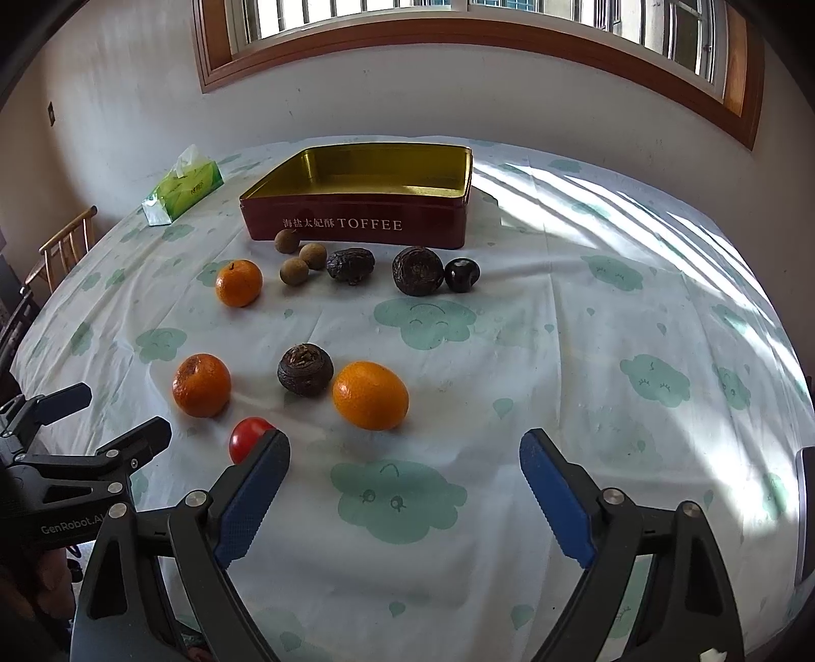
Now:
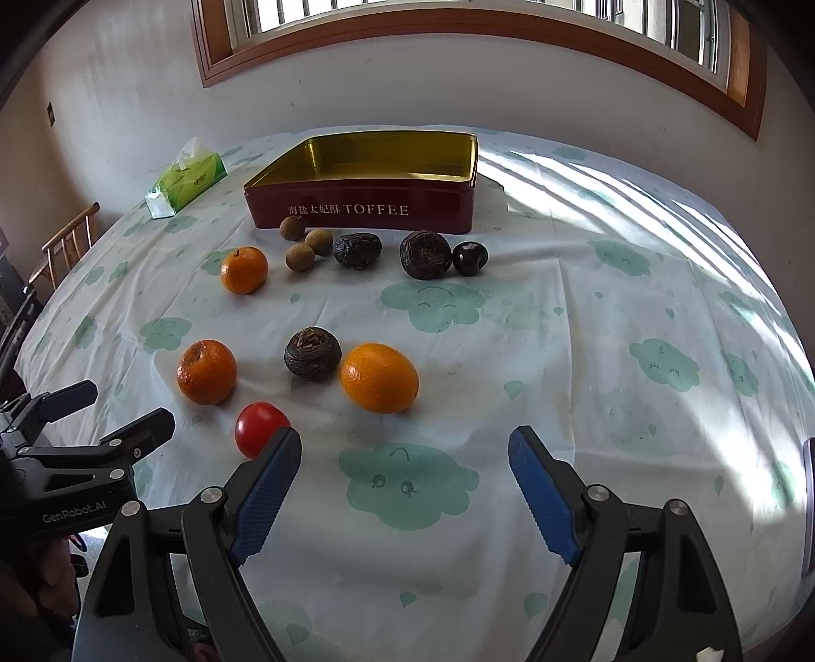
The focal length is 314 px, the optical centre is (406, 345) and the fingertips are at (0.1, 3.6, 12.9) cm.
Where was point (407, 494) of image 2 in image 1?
[397, 509]
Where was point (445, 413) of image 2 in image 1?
[436, 430]
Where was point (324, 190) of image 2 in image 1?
[319, 204]
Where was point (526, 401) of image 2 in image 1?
[515, 418]
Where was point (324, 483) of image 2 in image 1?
[316, 497]
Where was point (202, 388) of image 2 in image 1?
[197, 401]
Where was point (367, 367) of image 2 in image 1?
[358, 386]
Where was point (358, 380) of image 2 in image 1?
[350, 398]
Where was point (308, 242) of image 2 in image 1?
[302, 256]
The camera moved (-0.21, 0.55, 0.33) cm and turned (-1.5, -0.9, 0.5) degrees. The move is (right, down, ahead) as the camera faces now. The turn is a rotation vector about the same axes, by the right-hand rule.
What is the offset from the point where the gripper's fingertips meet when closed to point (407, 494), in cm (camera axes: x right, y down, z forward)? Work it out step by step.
Match in image 1: (397, 509)
Lens distortion: too large to triangulate
Depth by eye: about 14.1 cm
Right of the camera: about 0.1 cm
Down from the camera: about 7.3 cm
From the fingertips = (right, down, depth) - fingertips = (0.1, 7.3, 14.1) - (0.1, 3.6, 12.9) = (0.0, 3.7, 1.2) cm
If I closed now, would that point be between the fingertips? no
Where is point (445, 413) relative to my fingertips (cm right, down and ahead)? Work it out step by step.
Match in image 1: (436, 430)
Lens distortion: small
With the camera's turn undone = (436, 430) rotated by (1.5, 0.9, -0.5) degrees = (441, 421)
Shift in y = 421 - 413 = 8 px, too small to triangulate
Depth by eye: about 16.6 cm
Right of the camera = (x - centre x) * depth / focal length = (445 - 406) * 16.6 / 314 = 2.1 cm
Down from the camera = (y - centre y) * depth / focal length = (413 - 345) * 16.6 / 314 = 3.6 cm
From the fingertips = (right, down, depth) - fingertips = (2.1, 3.6, 16.6) - (0.1, 3.6, 12.9) = (2.0, 0.0, 3.7) cm
If I closed now, would that point be between the fingertips? no
